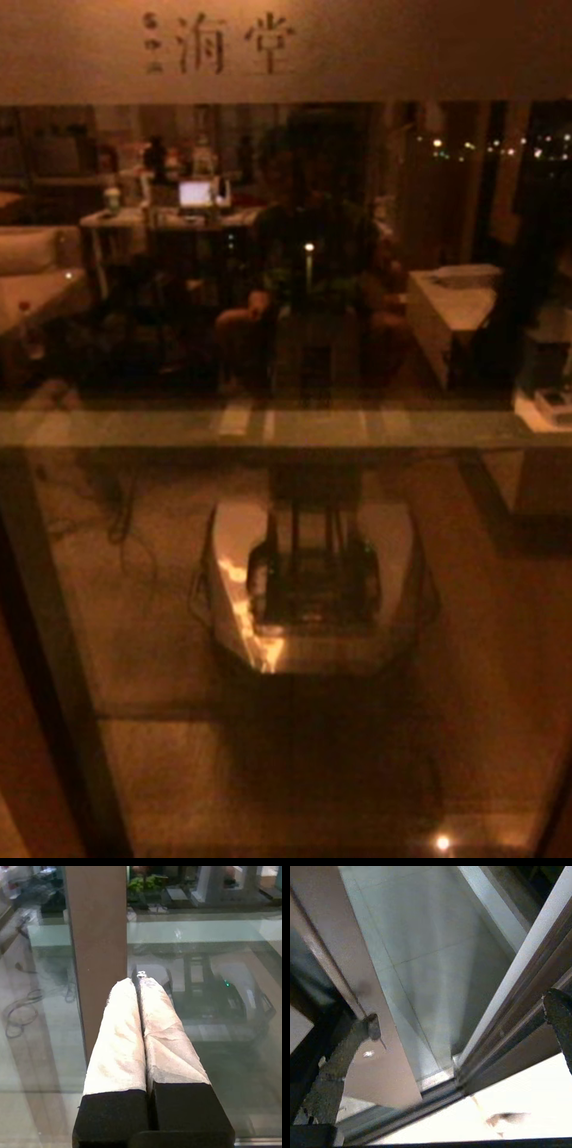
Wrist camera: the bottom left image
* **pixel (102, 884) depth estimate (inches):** 12.9
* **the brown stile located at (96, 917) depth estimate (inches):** 13.9
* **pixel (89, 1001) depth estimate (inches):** 17.2
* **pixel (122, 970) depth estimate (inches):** 15.9
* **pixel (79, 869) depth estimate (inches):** 12.4
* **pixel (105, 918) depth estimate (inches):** 13.9
